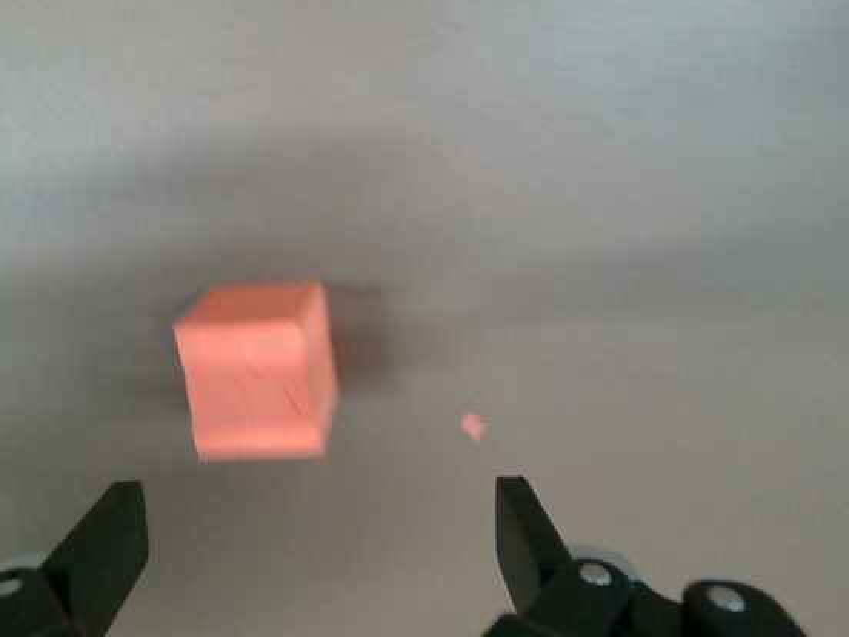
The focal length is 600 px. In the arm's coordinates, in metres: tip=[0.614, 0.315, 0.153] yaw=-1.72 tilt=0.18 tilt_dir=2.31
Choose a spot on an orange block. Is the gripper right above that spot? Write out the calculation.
Orange block: at (259, 366)
Spot straight below the gripper: (371, 309)
Offset right in the image ≈ -0.043 m
Offset up in the image ≈ -0.005 m
Image right, in the arm's axes = (cos(yaw), sin(yaw)) = (cos(-1.72), sin(-1.72)) = (-0.149, -0.989)
Image up, in the arm's axes = (-sin(yaw), cos(yaw)) = (0.989, -0.149)
Move = offset right * image right + offset up * image up = -0.043 * (-0.149, -0.989) + (-0.005) * (0.989, -0.149) = (0.001, 0.043) m
New position = tip + move = (0.614, 0.315) + (0.001, 0.043) = (0.615, 0.358) m
Distance to move = sqrt(0.001^2 + 0.043^2) = 0.043 m
Lined up (within 0.02 m)? 0.043 >= 0.02, so no
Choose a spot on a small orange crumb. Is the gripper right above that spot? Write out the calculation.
Small orange crumb: at (472, 426)
Spot straight below the gripper: (371, 309)
Offset right in the image ≈ 0.056 m
Offset up in the image ≈ -0.066 m
Image right, in the arm's axes = (cos(yaw), sin(yaw)) = (cos(-1.72), sin(-1.72)) = (-0.149, -0.989)
Image up, in the arm's axes = (-sin(yaw), cos(yaw)) = (0.989, -0.149)
Move = offset right * image right + offset up * image up = 0.056 * (-0.149, -0.989) + (-0.066) * (0.989, -0.149) = (-0.074, -0.046) m
New position = tip + move = (0.614, 0.315) + (-0.074, -0.046) = (0.540, 0.269) m
Distance to move = sqrt((-0.074)^2 + (-0.046)^2) = 0.087 m
Lined up (within 0.02 m)? 0.087 >= 0.02, so no
